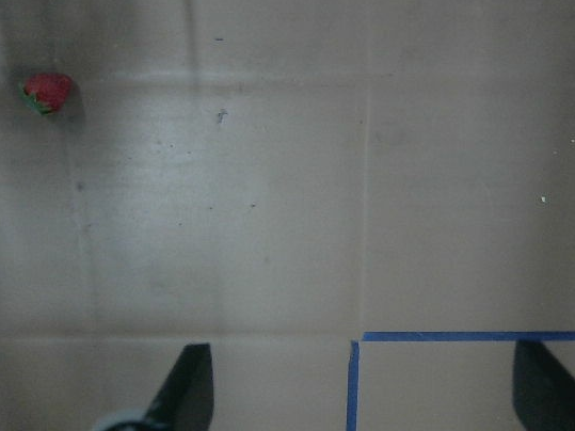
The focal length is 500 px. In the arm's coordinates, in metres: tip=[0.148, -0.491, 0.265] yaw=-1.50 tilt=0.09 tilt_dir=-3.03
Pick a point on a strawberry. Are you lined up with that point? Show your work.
Strawberry: at (45, 92)
Going straight down, the gripper lands at: (338, 184)
Error right in the picture ≈ -0.224 m
Error up in the picture ≈ 0.085 m
Picture right, in the arm's axes = (cos(yaw), sin(yaw)) = (cos(-1.50), sin(-1.50)) = (0.071, -0.997)
Picture up, in the arm's axes = (-sin(yaw), cos(yaw)) = (0.997, 0.071)
Move = error right × picture right + error up × picture up = -0.224 × (0.071, -0.997) + 0.085 × (0.997, 0.071) = (0.069, 0.229) m
Target = tip + move = (0.148, -0.491) + (0.069, 0.229) = (0.217, -0.262) m
Distance to move = √(0.069² + 0.229²) = 0.239 m
Lined up (within 0.02 m)? 0.239 ≥ 0.02, so no
